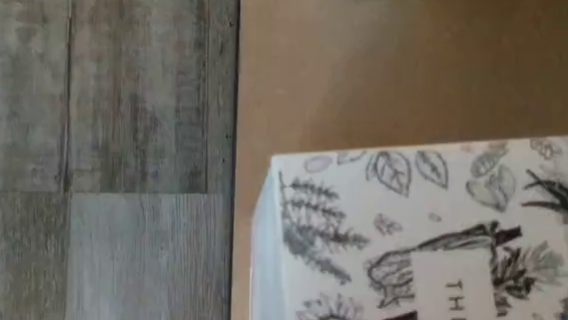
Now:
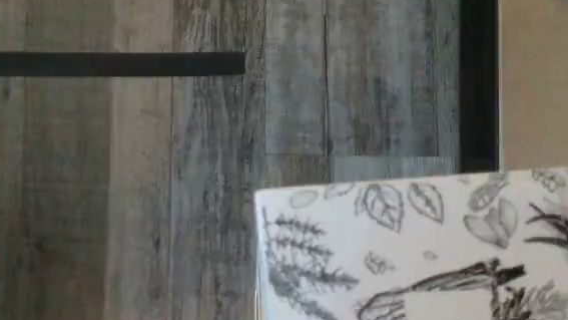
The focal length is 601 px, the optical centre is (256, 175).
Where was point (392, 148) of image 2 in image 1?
[148, 183]
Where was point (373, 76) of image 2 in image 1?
[128, 93]
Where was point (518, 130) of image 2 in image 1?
[257, 158]
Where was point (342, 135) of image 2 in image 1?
[84, 167]
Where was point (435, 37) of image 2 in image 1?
[208, 46]
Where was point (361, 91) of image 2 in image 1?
[112, 112]
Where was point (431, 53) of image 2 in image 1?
[202, 66]
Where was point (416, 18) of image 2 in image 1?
[185, 23]
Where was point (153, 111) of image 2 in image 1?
out of view
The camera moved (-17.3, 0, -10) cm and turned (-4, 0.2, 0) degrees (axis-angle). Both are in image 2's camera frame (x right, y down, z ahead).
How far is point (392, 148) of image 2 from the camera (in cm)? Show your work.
Same point in image 1: (148, 183)
Lens distortion: small
Corrected for the turn = (148, 183) rotated by (4, -0.2, 0) degrees = (146, 141)
Disparity in x = 146 - 392 = -246 px
Pixels from centre = 146 - 256 = -110 px
Depth = (focal length * move right - pixels from centre * move ahead) / disparity = (601 * (-17.3) - (-110) * (-10)) / (-246) = (-10397.3 - 1100) / (-246) = -11497.3 / (-246) = 46.7 cm
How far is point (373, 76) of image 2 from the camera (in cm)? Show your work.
Same point in image 1: (128, 93)
Lens distortion: small
Corrected for the turn = (128, 93) rotated by (4, -0.2, 0) degrees = (124, 50)
Disparity in x = 124 - 373 = -249 px
Pixels from centre = 124 - 256 = -132 px
Depth = (focal length * move right - pixels from centre * move ahead) / disparity = (601 * (-17.3) - (-132) * (-10)) / (-249) = (-10397.3 - 1320) / (-249) = -11717.3 / (-249) = 47.1 cm
